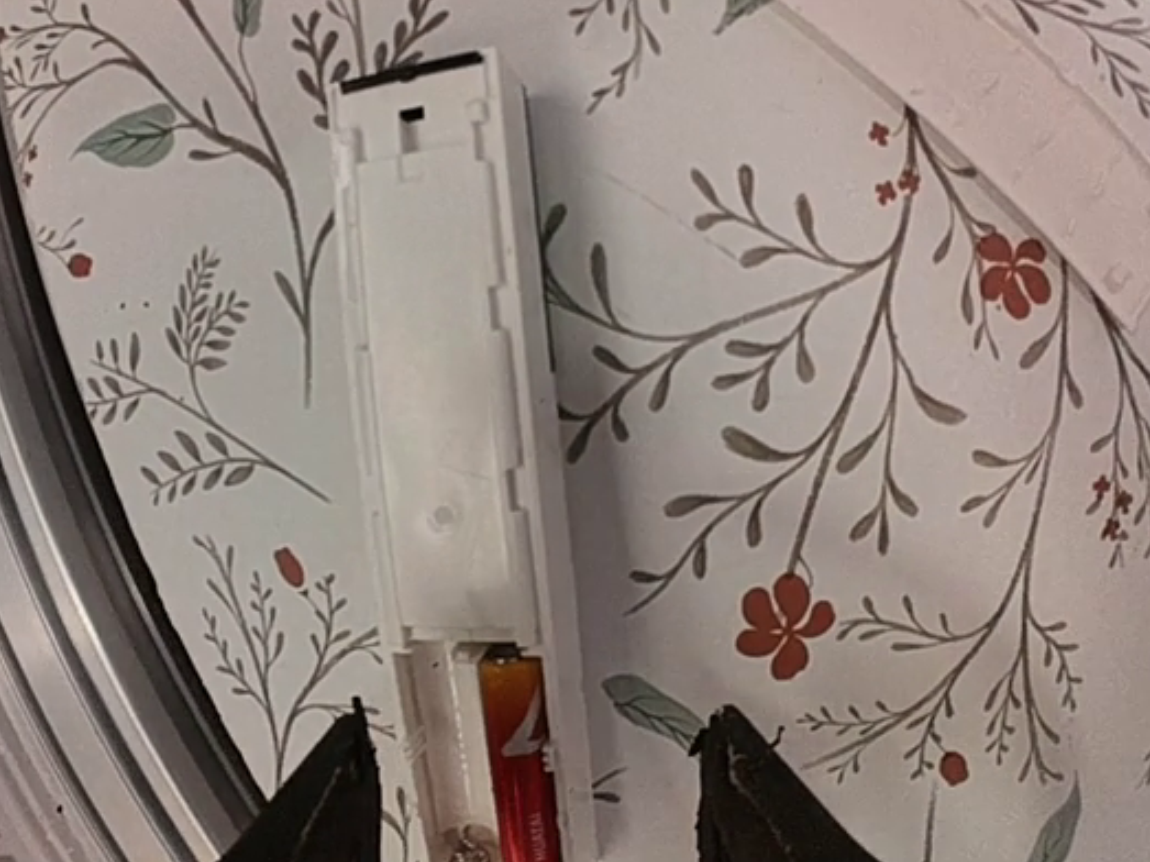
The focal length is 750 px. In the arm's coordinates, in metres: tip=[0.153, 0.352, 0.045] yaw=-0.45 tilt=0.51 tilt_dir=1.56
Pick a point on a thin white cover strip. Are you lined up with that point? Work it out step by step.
Thin white cover strip: at (898, 7)
Going straight down, the gripper lands at: (559, 699)
Error right in the picture ≈ 0.062 m
Error up in the picture ≈ 0.115 m
Picture right, in the arm's axes = (cos(yaw), sin(yaw)) = (cos(-0.45), sin(-0.45)) = (0.900, -0.435)
Picture up, in the arm's axes = (-sin(yaw), cos(yaw)) = (0.435, 0.900)
Move = error right · picture right + error up · picture up = 0.062 · (0.900, -0.435) + 0.115 · (0.435, 0.900) = (0.106, 0.077) m
Target = tip + move = (0.153, 0.352) + (0.106, 0.077) = (0.259, 0.429) m
Length of the move = √(0.106² + 0.077²) = 0.131 m
Lined up (within 0.02 m)? 0.131 ≥ 0.02, so no
